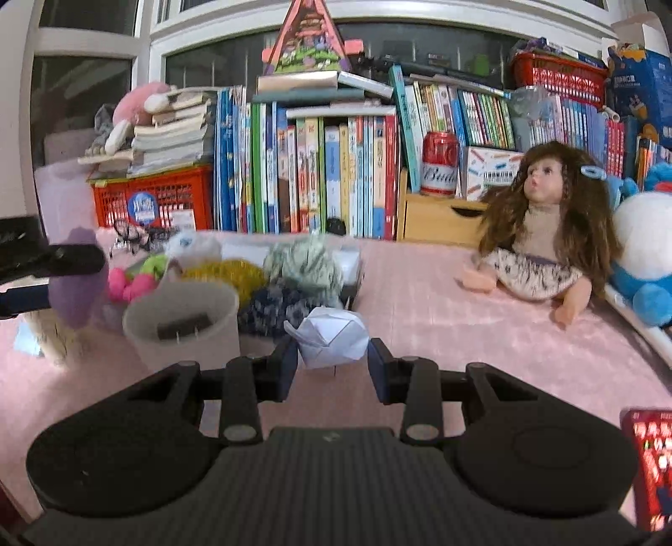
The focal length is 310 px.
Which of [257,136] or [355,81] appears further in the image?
[257,136]

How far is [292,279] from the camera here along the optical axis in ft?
1.04

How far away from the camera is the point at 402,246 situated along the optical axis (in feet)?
1.73

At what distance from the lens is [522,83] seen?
465mm

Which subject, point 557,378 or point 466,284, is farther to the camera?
point 466,284

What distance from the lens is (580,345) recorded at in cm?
25.0

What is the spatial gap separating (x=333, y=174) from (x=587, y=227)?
0.44 metres

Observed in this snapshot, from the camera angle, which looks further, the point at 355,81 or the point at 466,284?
the point at 355,81

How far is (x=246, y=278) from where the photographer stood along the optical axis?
0.31 metres

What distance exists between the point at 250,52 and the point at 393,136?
0.56m

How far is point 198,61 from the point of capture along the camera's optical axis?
29.20 inches

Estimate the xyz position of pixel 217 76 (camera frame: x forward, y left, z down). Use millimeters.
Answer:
(770, 348, -578)

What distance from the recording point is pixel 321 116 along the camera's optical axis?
0.53 meters

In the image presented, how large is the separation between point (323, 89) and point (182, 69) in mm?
570

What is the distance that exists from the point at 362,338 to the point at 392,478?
0.09 m

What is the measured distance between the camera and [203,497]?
0.04 meters

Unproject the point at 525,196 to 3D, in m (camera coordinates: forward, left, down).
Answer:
(0.374, -0.271, -0.101)

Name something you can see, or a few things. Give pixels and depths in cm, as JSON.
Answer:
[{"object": "white folded-paper ball", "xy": [332, 342], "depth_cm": 13.2}, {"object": "worktop", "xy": [441, 319], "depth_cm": 31.7}]
